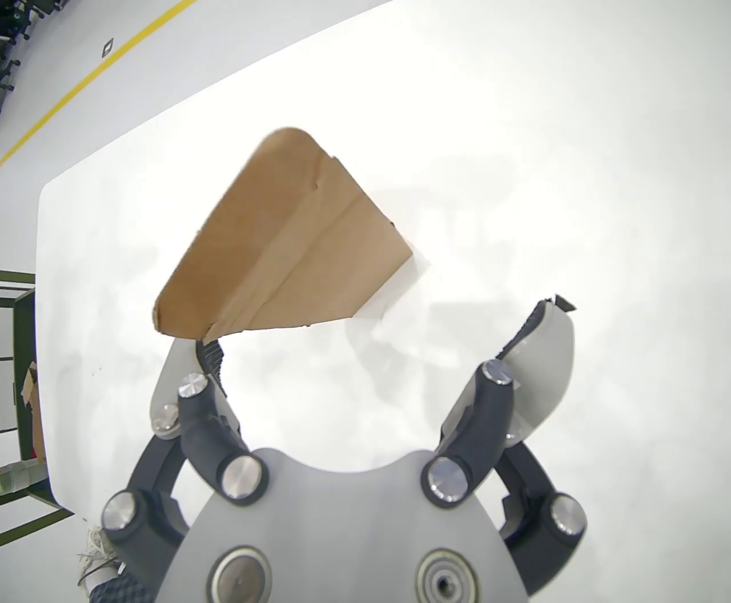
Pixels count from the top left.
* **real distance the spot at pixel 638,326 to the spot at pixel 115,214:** 0.590 meters
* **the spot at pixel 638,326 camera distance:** 0.172 meters
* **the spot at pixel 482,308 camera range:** 0.208 meters
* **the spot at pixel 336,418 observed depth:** 0.247 meters
